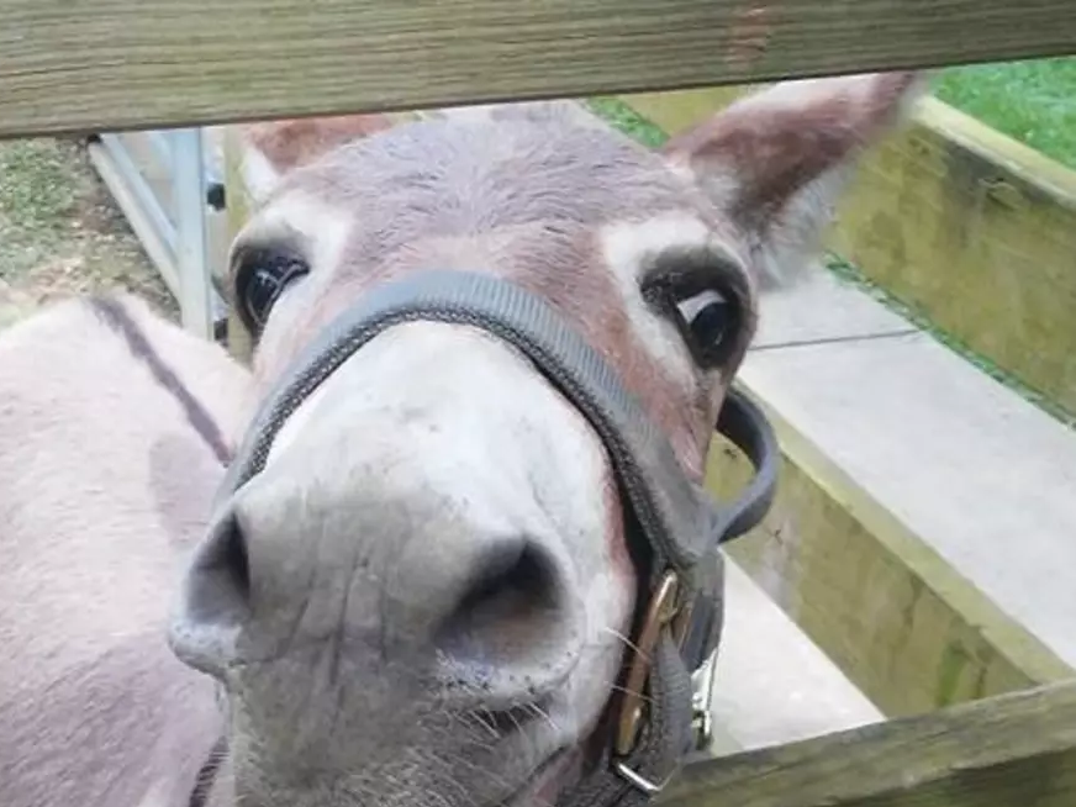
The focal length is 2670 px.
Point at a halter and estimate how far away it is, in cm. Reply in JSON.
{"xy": [653, 509], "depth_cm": 99.3}
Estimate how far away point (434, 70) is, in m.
0.867
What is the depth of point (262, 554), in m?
0.855
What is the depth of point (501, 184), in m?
1.059
